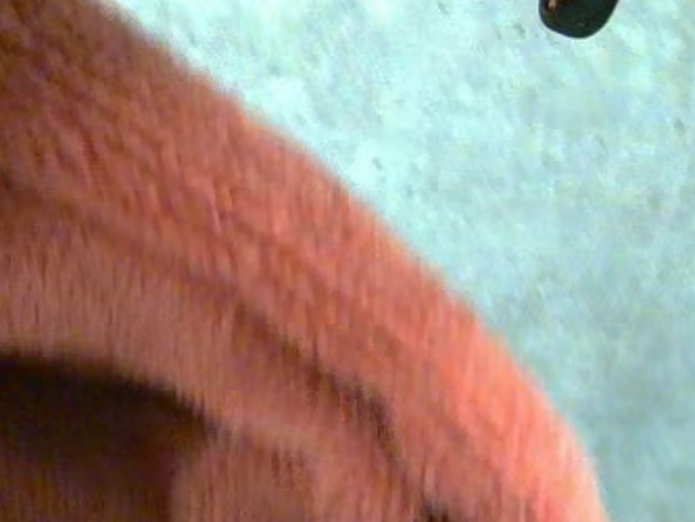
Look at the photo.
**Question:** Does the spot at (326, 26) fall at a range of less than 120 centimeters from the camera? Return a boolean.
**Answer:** true

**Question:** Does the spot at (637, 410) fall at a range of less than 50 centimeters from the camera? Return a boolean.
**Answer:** false

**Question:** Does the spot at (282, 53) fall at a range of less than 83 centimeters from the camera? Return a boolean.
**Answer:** true

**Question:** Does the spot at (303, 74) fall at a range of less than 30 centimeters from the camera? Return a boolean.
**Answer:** false

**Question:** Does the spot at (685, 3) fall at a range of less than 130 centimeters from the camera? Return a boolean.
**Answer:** true

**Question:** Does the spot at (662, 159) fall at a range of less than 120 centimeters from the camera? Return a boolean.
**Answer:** true

